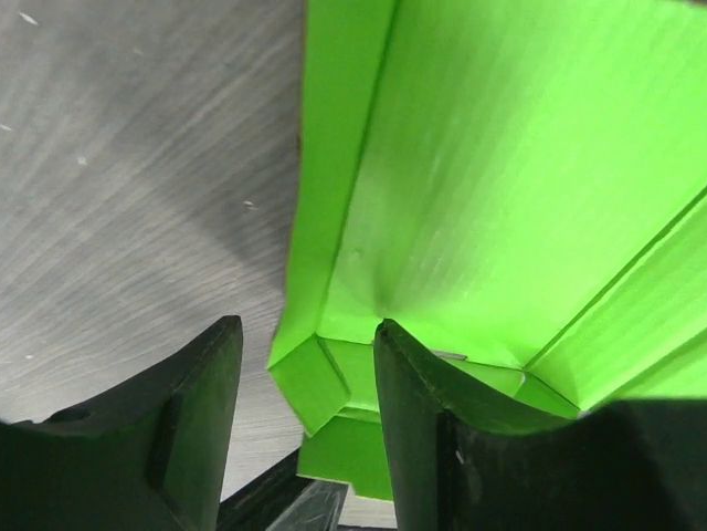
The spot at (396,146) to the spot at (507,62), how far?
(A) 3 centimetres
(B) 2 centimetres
(A)
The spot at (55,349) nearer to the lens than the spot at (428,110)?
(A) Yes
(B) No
(B)
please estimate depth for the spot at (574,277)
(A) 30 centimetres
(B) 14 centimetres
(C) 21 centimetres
(B)
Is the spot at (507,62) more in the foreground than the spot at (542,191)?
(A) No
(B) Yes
(B)
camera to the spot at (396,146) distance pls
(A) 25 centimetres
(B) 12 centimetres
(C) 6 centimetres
(B)
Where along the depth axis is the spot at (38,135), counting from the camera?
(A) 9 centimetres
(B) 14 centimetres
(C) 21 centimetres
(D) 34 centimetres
(B)
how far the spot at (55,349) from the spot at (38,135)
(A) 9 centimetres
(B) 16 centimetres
(B)
